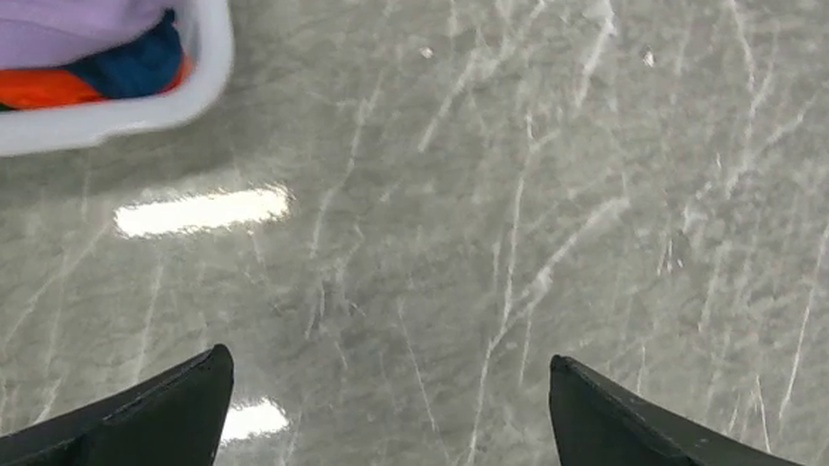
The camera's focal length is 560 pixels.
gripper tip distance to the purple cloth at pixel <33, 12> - 22.2 cm.
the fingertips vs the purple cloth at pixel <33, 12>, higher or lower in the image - Lower.
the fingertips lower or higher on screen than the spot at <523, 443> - Higher.
